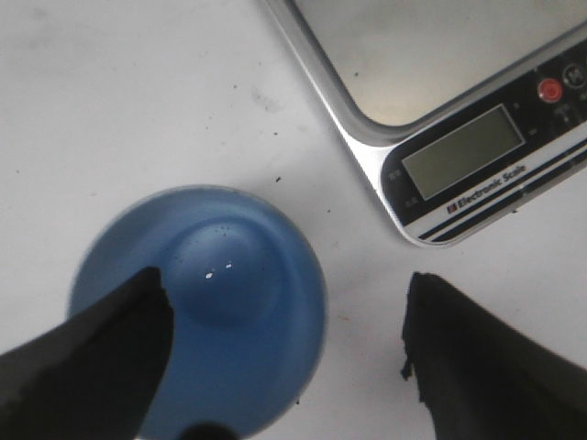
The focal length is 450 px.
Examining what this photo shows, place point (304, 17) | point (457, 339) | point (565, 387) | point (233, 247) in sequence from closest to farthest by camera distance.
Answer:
point (565, 387), point (457, 339), point (304, 17), point (233, 247)

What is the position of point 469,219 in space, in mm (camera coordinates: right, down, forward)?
(79, 9, 203)

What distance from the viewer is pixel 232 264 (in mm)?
208

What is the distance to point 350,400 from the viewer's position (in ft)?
0.69

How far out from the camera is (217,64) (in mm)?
220

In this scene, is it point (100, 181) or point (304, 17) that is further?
point (100, 181)

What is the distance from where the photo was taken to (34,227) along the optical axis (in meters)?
0.21

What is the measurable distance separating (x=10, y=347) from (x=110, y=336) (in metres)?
0.16

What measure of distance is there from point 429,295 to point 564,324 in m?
0.16

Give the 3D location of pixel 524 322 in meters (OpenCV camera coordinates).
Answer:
(0.111, 0.059, 0.220)

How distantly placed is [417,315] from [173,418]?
0.11 metres

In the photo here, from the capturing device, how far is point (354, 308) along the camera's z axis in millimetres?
215

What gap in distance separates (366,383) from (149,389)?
136 millimetres

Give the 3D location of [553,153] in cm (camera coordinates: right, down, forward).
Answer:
(11.9, -2.1, 20.8)

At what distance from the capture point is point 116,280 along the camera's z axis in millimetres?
165

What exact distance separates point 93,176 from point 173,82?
5.9 cm

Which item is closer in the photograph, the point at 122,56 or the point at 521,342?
the point at 521,342

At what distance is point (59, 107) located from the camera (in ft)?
0.70

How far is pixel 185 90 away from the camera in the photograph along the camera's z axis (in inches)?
8.58

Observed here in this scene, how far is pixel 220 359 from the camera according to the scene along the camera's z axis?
0.19 metres

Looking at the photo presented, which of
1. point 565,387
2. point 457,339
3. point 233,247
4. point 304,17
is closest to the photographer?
point 565,387

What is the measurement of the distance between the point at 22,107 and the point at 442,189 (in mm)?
198

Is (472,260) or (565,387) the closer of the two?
(565,387)
